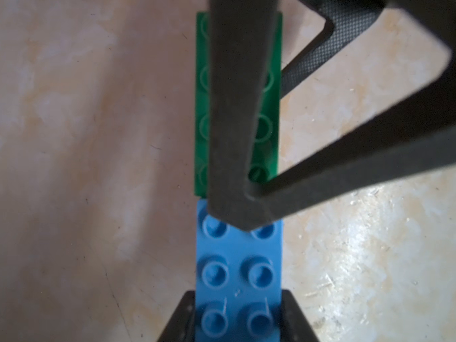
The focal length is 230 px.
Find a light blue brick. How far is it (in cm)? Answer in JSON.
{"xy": [237, 300], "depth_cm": 7.6}
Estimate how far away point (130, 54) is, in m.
0.17
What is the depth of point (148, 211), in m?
0.17
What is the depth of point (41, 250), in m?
0.17
